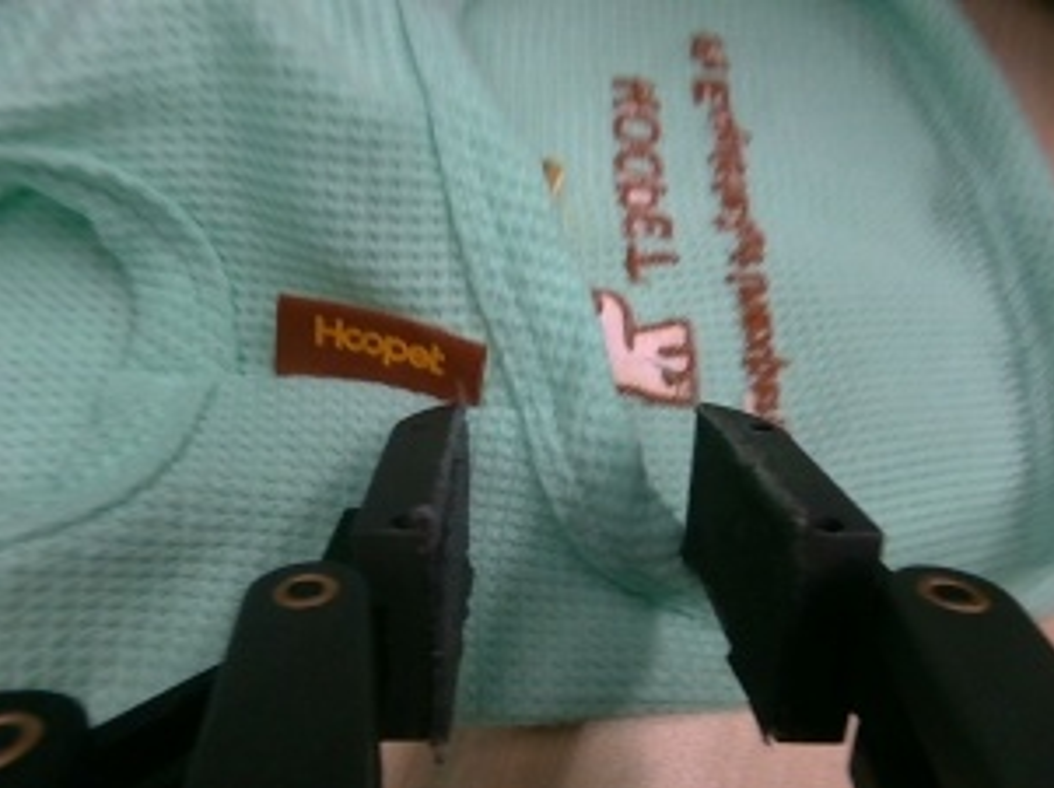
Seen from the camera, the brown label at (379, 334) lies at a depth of 0.100 m.
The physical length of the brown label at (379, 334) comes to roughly 0.027 m.
